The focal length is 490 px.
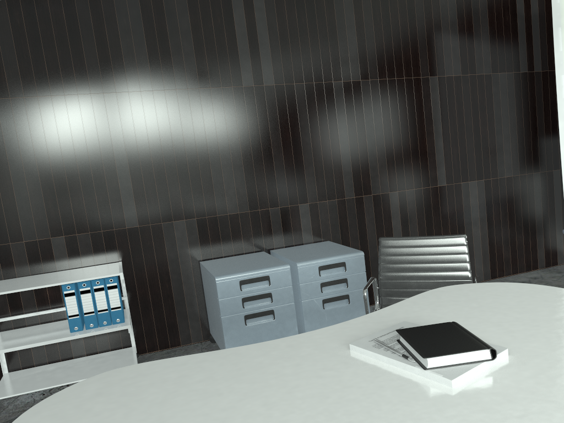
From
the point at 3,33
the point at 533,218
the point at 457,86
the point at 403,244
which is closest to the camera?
the point at 403,244

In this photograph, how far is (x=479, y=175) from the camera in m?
4.12

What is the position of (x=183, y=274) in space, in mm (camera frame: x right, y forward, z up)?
(-681, 3385, -433)

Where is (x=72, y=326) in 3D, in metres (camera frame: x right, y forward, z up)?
(-1.23, 2.87, -0.68)

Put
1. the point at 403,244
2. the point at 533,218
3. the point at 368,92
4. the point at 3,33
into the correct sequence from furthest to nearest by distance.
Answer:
the point at 533,218 > the point at 368,92 > the point at 3,33 > the point at 403,244

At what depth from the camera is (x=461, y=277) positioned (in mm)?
2530

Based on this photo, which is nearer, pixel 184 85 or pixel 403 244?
pixel 403 244

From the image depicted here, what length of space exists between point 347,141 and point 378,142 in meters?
0.27

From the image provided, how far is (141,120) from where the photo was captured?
3.21 metres

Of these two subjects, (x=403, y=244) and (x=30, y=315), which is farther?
(x=30, y=315)

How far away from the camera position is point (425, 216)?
3.98 metres

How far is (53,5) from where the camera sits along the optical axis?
3023 mm

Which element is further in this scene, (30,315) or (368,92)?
(368,92)

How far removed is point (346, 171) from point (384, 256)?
1.18 meters

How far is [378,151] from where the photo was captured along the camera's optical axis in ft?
12.5

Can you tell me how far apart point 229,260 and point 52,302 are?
3.82 ft

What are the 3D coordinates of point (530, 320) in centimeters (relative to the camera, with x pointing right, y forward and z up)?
(66, 131, -29)

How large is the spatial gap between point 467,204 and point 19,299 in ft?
11.3

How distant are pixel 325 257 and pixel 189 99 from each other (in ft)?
4.59

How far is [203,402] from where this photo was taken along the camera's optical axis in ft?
3.44

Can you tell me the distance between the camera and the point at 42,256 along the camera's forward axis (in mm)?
3081

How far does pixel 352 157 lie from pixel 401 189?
0.50 metres

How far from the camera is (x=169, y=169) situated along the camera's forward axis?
3291mm
